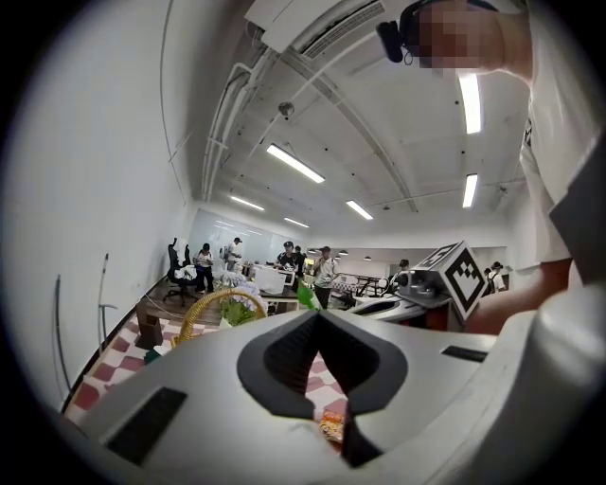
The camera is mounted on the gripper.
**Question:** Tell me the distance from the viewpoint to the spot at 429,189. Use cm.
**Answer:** 252.2 centimetres

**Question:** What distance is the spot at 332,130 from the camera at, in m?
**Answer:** 1.918 metres

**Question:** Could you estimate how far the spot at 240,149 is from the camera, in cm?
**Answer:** 250.9 centimetres

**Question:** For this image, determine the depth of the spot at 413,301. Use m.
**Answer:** 0.132 metres

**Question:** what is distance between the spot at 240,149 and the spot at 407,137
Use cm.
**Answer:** 305.7 centimetres

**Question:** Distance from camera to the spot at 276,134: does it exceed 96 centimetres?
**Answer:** Yep

